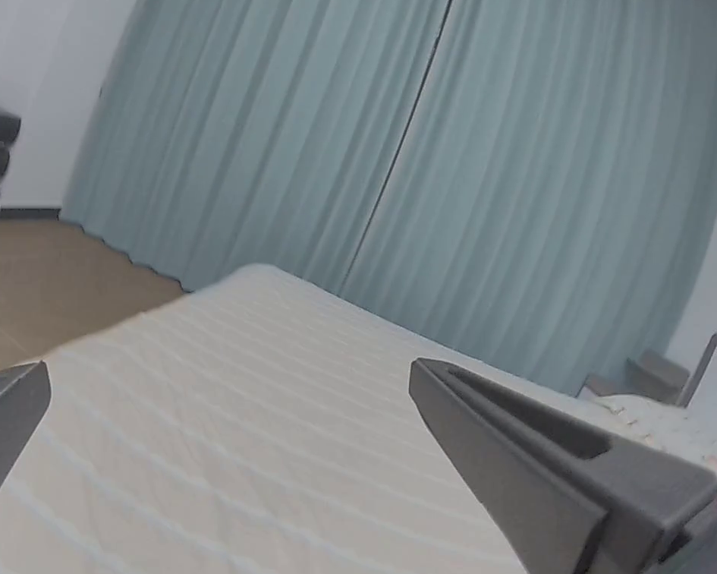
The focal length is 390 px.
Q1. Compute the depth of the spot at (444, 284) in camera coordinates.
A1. 1.87 meters.

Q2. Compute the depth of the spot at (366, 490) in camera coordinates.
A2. 0.60 meters.

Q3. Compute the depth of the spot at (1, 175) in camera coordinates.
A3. 1.33 meters.

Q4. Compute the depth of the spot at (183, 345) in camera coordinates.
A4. 0.70 meters.

